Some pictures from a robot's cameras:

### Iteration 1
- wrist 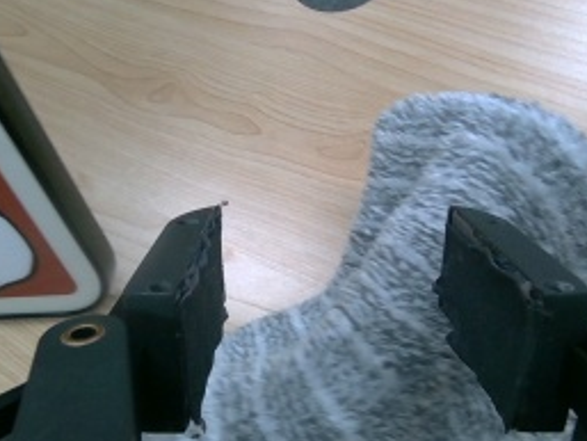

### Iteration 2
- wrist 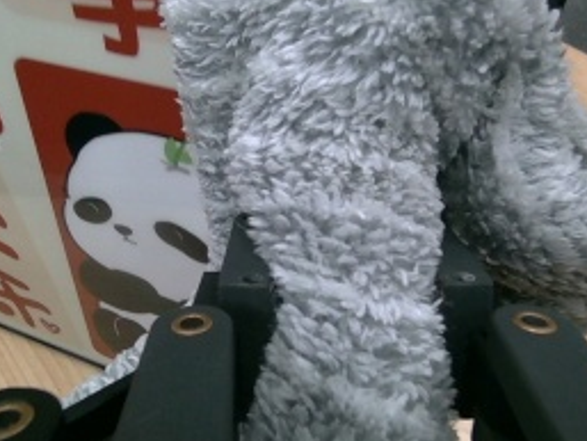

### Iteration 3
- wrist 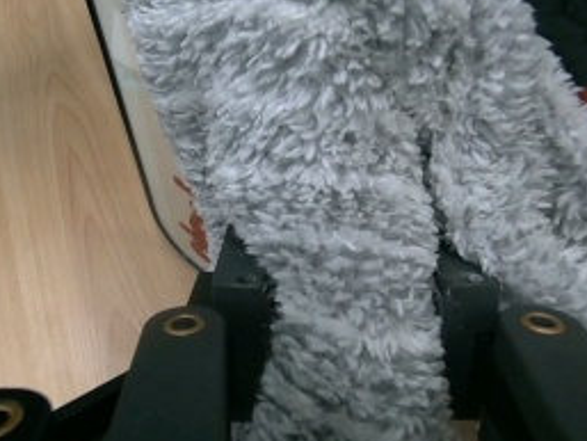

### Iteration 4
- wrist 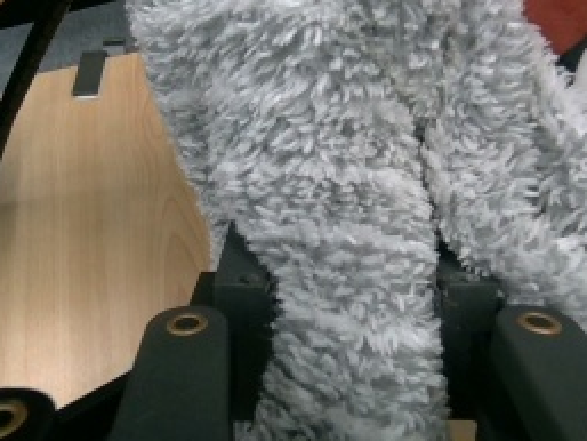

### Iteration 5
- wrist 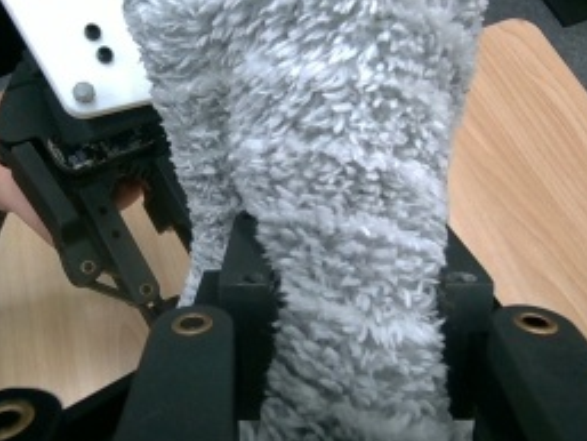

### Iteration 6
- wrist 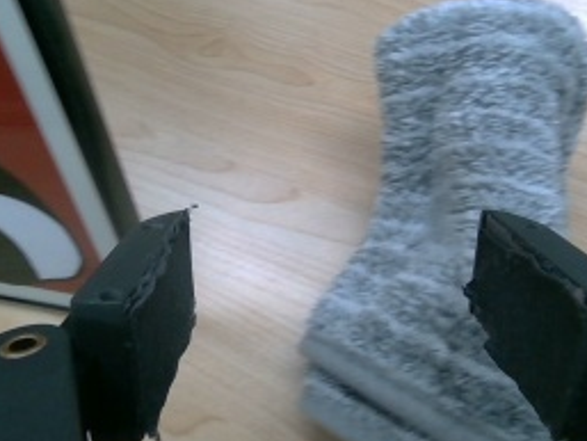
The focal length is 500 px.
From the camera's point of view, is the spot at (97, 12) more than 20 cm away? yes
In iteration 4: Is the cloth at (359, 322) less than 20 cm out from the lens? yes
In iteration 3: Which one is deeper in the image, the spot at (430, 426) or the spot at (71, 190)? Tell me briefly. The spot at (71, 190) sits farther back.
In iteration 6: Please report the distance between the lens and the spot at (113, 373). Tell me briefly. It's 7 cm away.
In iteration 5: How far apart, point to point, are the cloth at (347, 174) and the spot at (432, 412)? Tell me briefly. I'd say 4 cm.
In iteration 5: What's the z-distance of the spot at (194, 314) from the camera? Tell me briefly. The depth is 8 cm.
